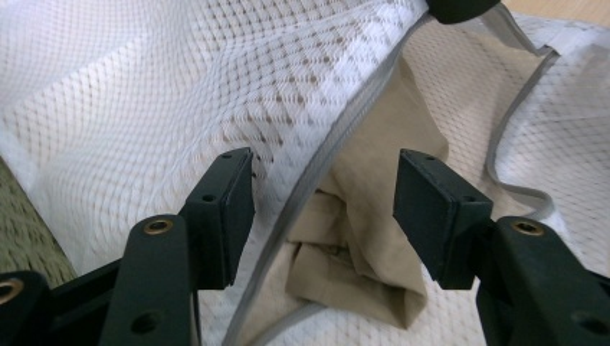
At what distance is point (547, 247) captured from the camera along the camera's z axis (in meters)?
0.06

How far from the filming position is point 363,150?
5.42 inches

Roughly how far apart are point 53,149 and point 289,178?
0.19 meters

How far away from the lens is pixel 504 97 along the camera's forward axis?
243 millimetres

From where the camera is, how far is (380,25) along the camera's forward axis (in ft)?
0.31

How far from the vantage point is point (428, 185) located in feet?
0.28

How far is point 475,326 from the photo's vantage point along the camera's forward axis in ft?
0.54

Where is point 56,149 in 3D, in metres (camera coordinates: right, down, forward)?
(-0.163, -0.016, 0.204)

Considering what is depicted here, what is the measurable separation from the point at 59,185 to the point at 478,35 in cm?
33.4

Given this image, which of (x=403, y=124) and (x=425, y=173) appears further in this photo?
(x=403, y=124)

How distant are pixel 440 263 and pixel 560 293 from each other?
0.090 ft

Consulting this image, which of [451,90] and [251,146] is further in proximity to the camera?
[451,90]

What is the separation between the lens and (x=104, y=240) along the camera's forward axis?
0.15m

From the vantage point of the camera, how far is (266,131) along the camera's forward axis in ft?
0.37

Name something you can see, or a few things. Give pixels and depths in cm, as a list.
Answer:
- beige cloth (374, 238): 13.2 cm

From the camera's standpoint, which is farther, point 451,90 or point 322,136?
point 451,90

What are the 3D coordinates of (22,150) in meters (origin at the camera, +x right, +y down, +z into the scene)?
(-0.183, -0.015, 0.200)

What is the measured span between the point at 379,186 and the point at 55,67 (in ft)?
0.86
